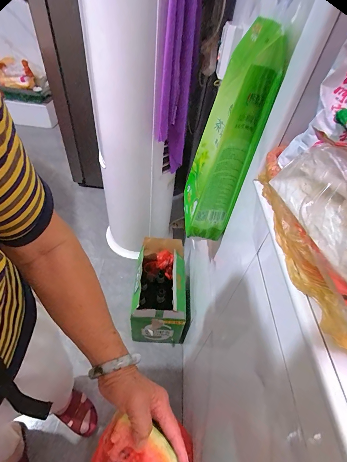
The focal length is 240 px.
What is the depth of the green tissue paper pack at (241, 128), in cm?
46.9
